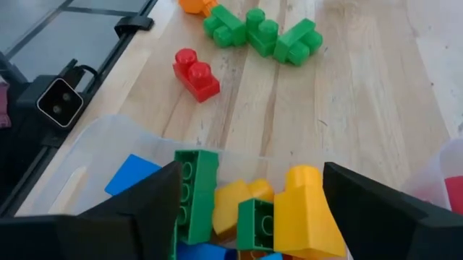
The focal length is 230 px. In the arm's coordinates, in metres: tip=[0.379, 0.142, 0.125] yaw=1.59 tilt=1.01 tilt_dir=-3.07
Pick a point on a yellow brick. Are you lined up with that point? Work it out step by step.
Yellow brick: at (307, 237)
Spot straight below the gripper: (255, 211)
Offset right in the picture ~ 0.028 m
Offset up in the picture ~ -0.021 m
Picture right, in the arm's axes = (cos(yaw), sin(yaw)) = (cos(1.59), sin(1.59)) = (-0.019, 1.000)
Picture up, in the arm's axes = (-sin(yaw), cos(yaw)) = (-1.000, -0.019)
Move = offset right * picture right + offset up * picture up = 0.028 * (-0.019, 1.000) + (-0.021) * (-1.000, -0.019) = (0.020, 0.028) m
Goal = tip + move = (0.379, 0.142) + (0.020, 0.028) = (0.399, 0.170) m
Distance to move = sqrt(0.020**2 + 0.028**2) = 0.034 m
Lined up (within 0.02 m)? 0.034 >= 0.02, so no
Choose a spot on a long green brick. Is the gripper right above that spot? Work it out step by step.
Long green brick: at (224, 27)
Spot straight below the gripper: (255, 211)
Offset right in the picture ~ -0.028 m
Offset up in the picture ~ 0.257 m
Picture right, in the arm's axes = (cos(yaw), sin(yaw)) = (cos(1.59), sin(1.59)) = (-0.019, 1.000)
Picture up, in the arm's axes = (-sin(yaw), cos(yaw)) = (-1.000, -0.019)
Move = offset right * picture right + offset up * picture up = -0.028 * (-0.019, 1.000) + 0.257 * (-1.000, -0.019) = (-0.256, -0.033) m
Goal = tip + move = (0.379, 0.142) + (-0.256, -0.033) = (0.123, 0.109) m
Distance to move = sqrt((-0.256)**2 + (-0.033)**2) = 0.258 m
Lined up (within 0.02 m)? 0.258 >= 0.02, so no
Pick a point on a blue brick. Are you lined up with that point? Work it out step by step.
Blue brick: at (137, 168)
Spot straight below the gripper: (255, 211)
Offset right in the picture ~ -0.099 m
Offset up in the picture ~ 0.045 m
Picture right, in the arm's axes = (cos(yaw), sin(yaw)) = (cos(1.59), sin(1.59)) = (-0.019, 1.000)
Picture up, in the arm's axes = (-sin(yaw), cos(yaw)) = (-1.000, -0.019)
Move = offset right * picture right + offset up * picture up = -0.099 * (-0.019, 1.000) + 0.045 * (-1.000, -0.019) = (-0.043, -0.100) m
Goal = tip + move = (0.379, 0.142) + (-0.043, -0.100) = (0.336, 0.042) m
Distance to move = sqrt((-0.043)**2 + (-0.100)**2) = 0.109 m
Lined up (within 0.02 m)? 0.109 >= 0.02, so no
